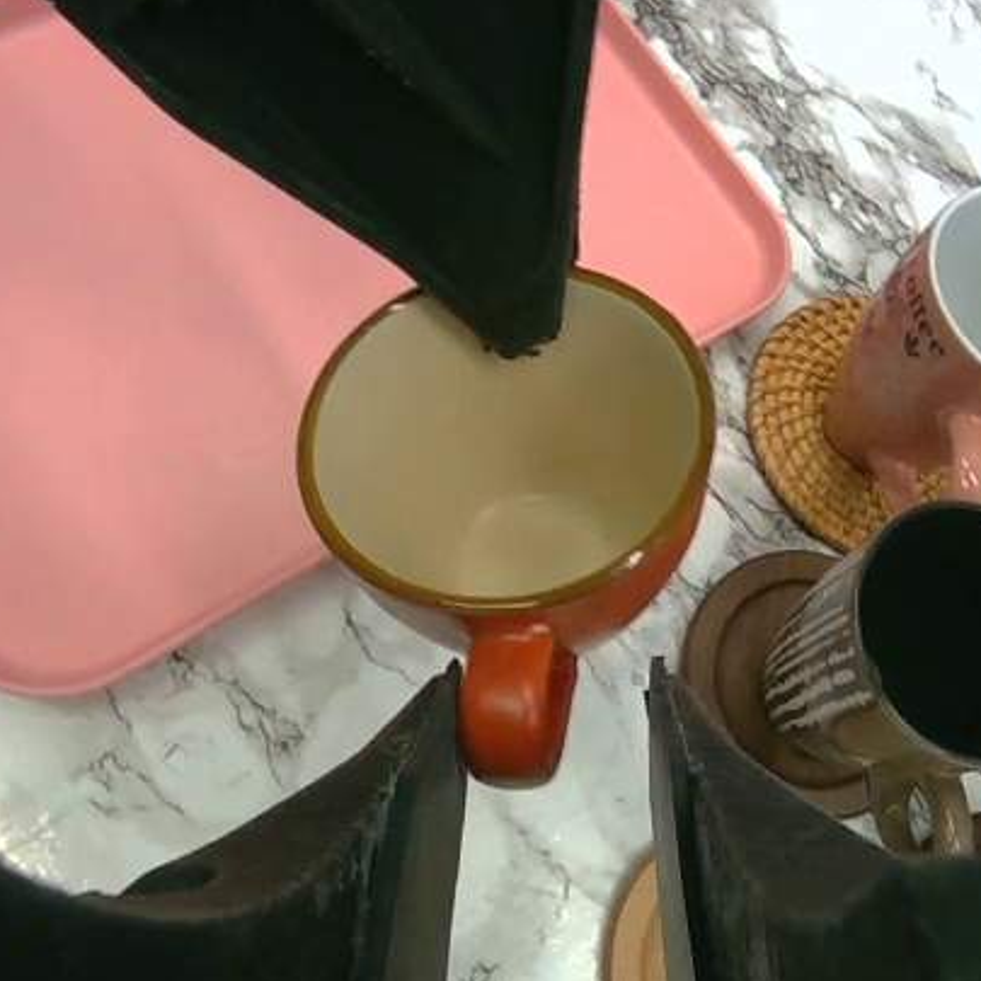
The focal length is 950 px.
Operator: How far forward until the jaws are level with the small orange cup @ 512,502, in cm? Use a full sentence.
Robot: Depth-wise, along the approach, the small orange cup @ 512,502 lies in front of the fingers by 4.3 cm.
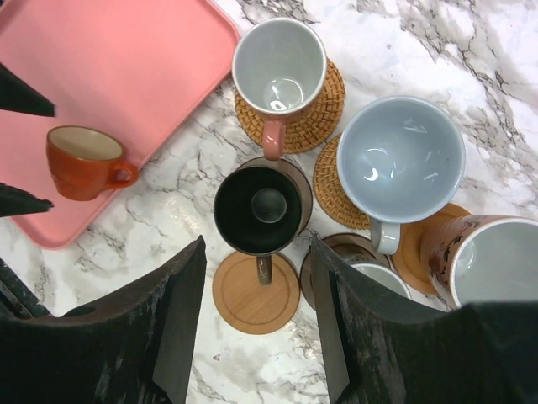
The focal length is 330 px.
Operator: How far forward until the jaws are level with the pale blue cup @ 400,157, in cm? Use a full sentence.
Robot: Depth-wise, along the approach, the pale blue cup @ 400,157 lies in front of the fingers by 12.3 cm.
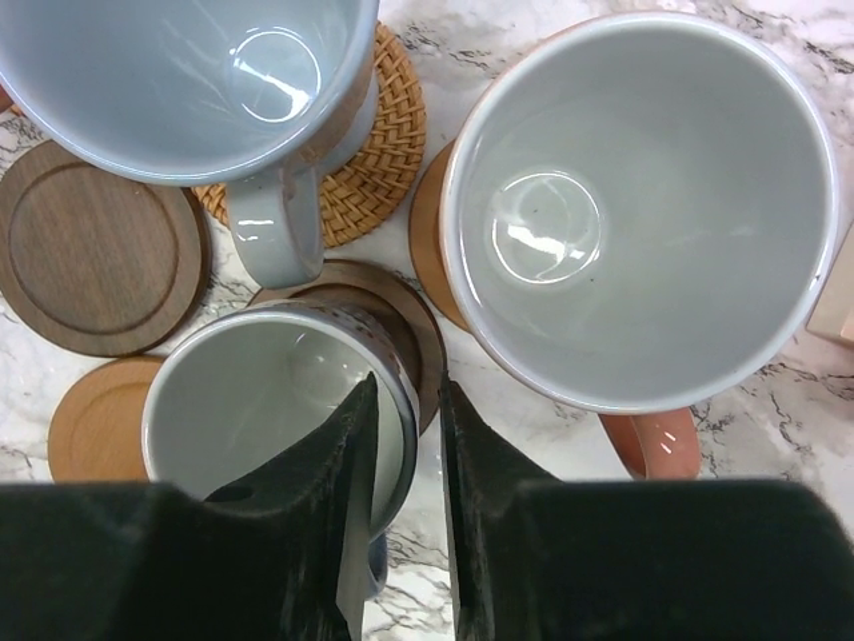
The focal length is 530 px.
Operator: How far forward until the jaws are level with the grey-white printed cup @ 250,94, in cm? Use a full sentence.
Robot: Depth-wise, along the approach, the grey-white printed cup @ 250,94 lies in front of the fingers by 9.6 cm.
